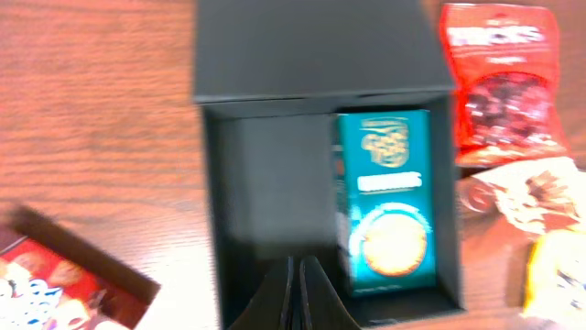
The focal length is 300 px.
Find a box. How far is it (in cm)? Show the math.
Pixel: (381, 138)
Edge pixels: (379, 112), (389, 291)
Size in pixels = sqrt((389 - 379)**2 + (291 - 112)**2) = 179 px
True size ~ 16.0 cm
Depth = focal length * true size / size in pixels = 300 * 16.0 / 179 = 26.8 cm
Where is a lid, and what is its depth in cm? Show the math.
Pixel: (286, 49)
Edge pixels: (196, 51), (442, 51)
Size in pixels = 442 - 196 = 246 px
True size ~ 19.6 cm
Depth = focal length * true size / size in pixels = 300 * 19.6 / 246 = 23.9 cm
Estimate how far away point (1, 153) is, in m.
0.264
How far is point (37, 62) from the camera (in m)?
0.266
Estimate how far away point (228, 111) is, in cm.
23.8
